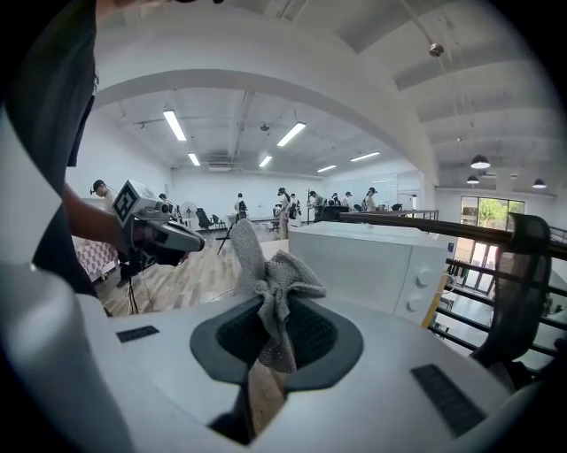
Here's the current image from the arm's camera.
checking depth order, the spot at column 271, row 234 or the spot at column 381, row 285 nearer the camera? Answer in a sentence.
Of the two, the spot at column 271, row 234 and the spot at column 381, row 285, the one nearest the camera is the spot at column 381, row 285.
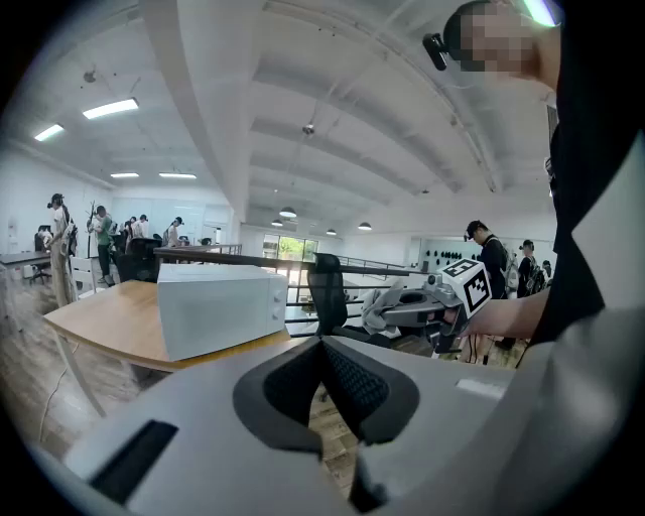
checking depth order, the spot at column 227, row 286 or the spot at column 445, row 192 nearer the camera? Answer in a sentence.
Of the two, the spot at column 227, row 286 and the spot at column 445, row 192, the one nearest the camera is the spot at column 227, row 286.
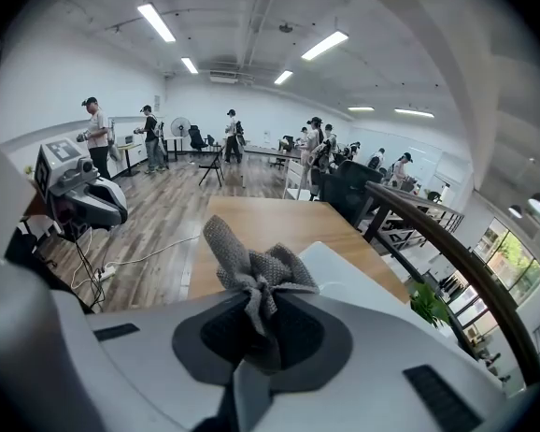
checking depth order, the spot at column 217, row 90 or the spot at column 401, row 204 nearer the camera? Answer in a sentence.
Of the two, the spot at column 217, row 90 and the spot at column 401, row 204, the one nearest the camera is the spot at column 401, row 204.
